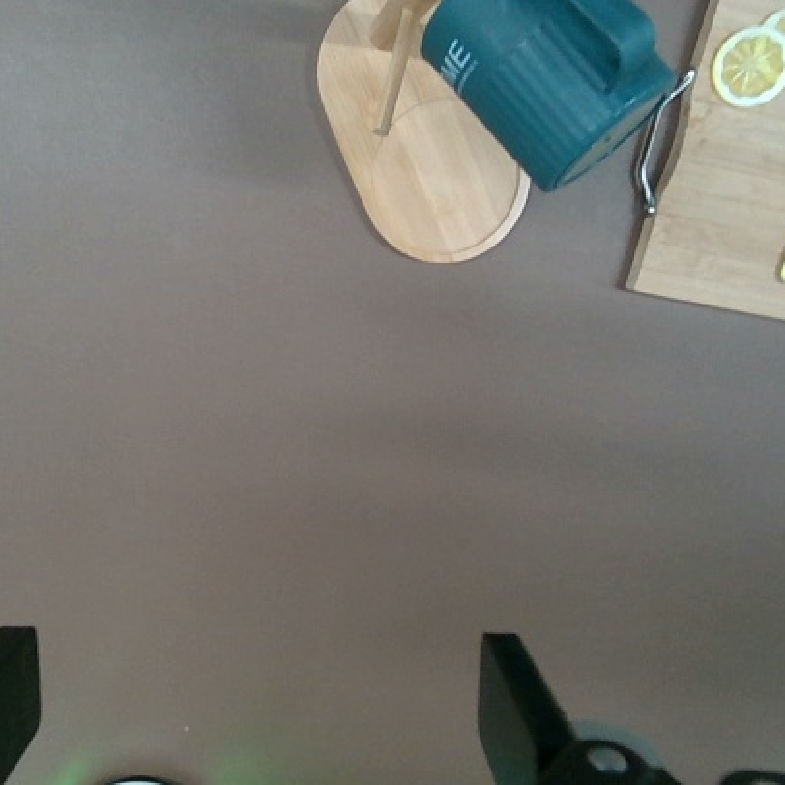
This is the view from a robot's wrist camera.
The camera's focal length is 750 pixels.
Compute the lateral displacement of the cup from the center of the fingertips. 11.5cm to the right.
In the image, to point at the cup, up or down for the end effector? Up.
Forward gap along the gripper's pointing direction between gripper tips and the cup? ~18.4cm.
